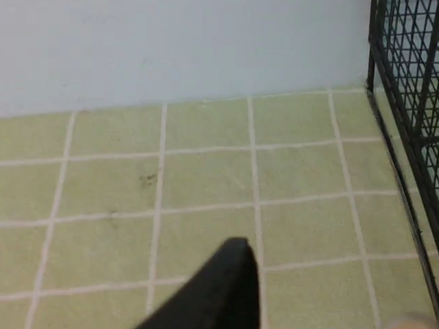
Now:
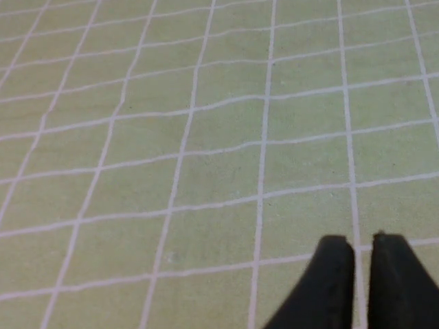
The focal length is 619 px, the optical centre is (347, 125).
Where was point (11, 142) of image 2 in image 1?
out of view
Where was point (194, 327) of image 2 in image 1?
out of view
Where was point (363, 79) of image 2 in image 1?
out of view
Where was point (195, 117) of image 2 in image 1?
out of view
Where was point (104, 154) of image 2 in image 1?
out of view
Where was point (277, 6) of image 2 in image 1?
[35, 320]
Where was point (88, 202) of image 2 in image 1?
out of view
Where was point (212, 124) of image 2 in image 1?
out of view
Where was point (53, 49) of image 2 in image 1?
out of view
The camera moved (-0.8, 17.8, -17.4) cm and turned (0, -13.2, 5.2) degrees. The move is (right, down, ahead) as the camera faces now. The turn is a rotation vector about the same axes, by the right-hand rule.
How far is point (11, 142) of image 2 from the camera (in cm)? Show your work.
In image 1: out of view, so can't triangulate
Estimated depth ≈ 38.0 cm
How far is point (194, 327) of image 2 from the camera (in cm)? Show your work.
In image 1: out of view, so can't triangulate
Estimated depth ≈ 26.8 cm
